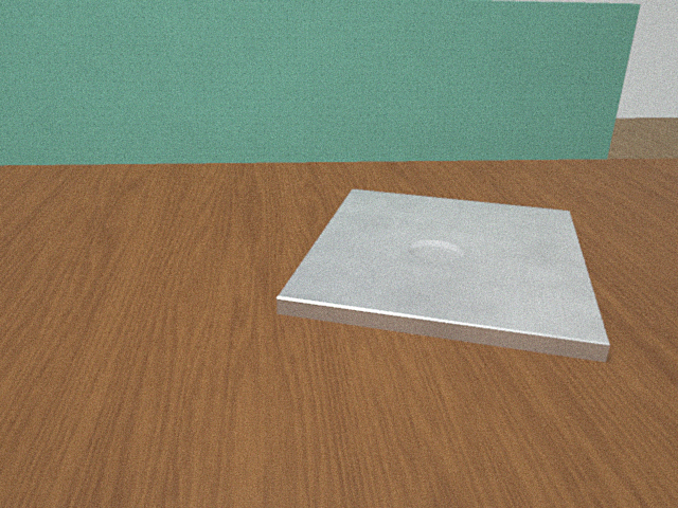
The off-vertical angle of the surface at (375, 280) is 90 deg.
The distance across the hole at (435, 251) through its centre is 0.028 m.
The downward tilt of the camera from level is 25 deg.
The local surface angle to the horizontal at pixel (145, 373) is 0 deg.
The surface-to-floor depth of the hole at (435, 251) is 0.003 m.
